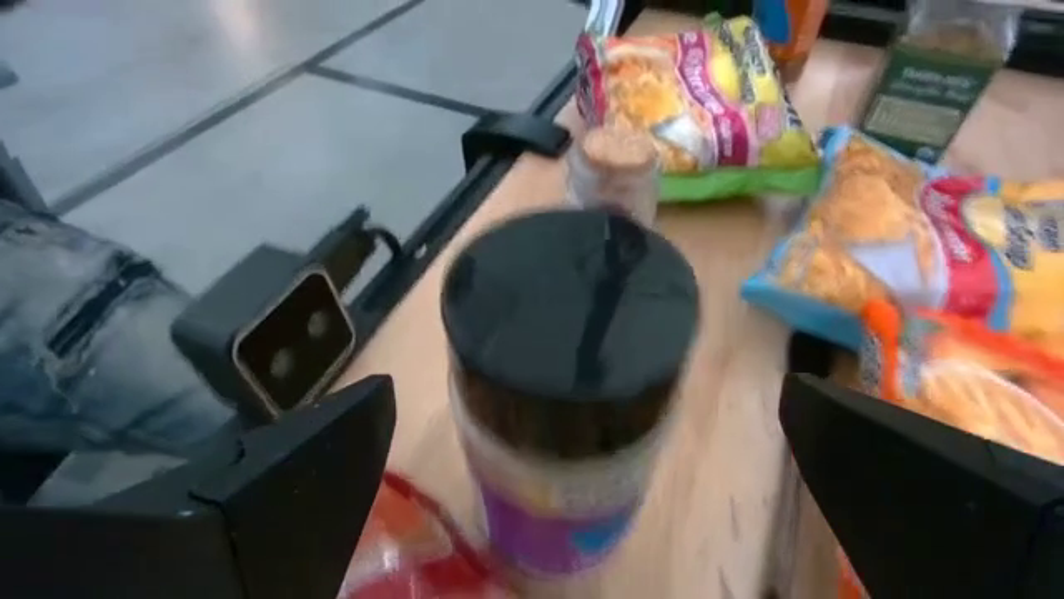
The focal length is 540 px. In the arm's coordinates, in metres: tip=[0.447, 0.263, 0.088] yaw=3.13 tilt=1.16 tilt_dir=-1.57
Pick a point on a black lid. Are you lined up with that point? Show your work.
Black lid: pixel (566, 383)
Spot straight below the gripper: (586, 393)
Error right in the picture ≈ -0.006 m
Error up in the picture ≈ -0.017 m
Picture right, in the arm's axes = (cos(yaw), sin(yaw)) = (cos(3.13), sin(3.13)) = (-1.000, 0.012)
Picture up, in the arm's axes = (-sin(yaw), cos(yaw)) = (-0.012, -1.000)
Move = error right × picture right + error up × picture up = -0.006 × (-1.000, 0.012) + (-0.017) × (-0.012, -1.000) = (0.006, 0.017) m
Goal = tip + move = (0.447, 0.263) + (0.006, 0.017) = (0.453, 0.280) m
Distance to move = √(0.006² + 0.017²) = 0.018 m
Lined up (within 0.02 m)? 0.018 < 0.02, so yes
